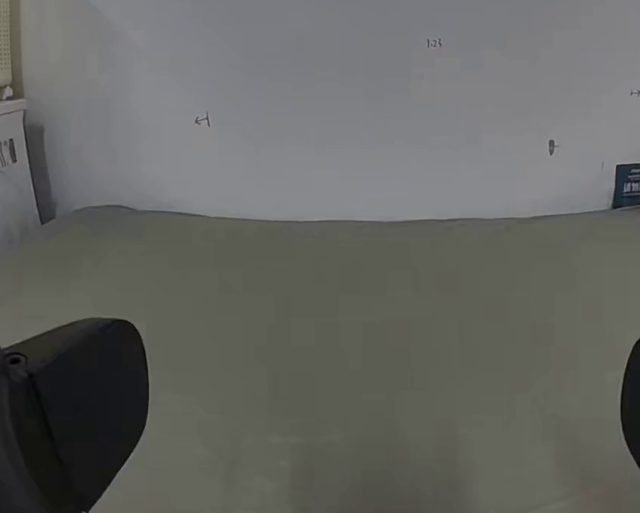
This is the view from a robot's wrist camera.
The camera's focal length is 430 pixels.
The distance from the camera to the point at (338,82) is 1033 mm.
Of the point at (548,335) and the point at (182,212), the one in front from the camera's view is the point at (548,335).
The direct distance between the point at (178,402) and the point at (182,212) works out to 814 mm.
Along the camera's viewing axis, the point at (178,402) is 553 mm out.
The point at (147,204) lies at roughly 1278 mm from the camera.
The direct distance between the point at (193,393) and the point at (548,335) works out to 521 mm.
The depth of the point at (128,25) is 1045 mm.
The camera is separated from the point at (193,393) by 568 mm.
